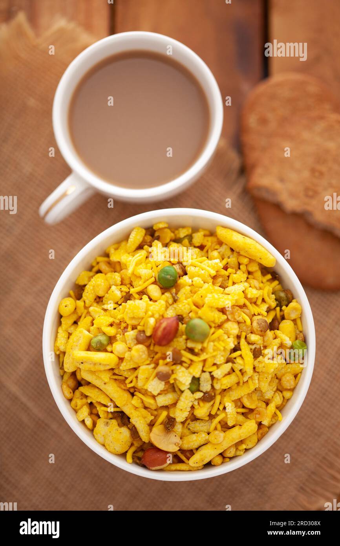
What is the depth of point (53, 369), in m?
0.429
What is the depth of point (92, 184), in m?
0.444
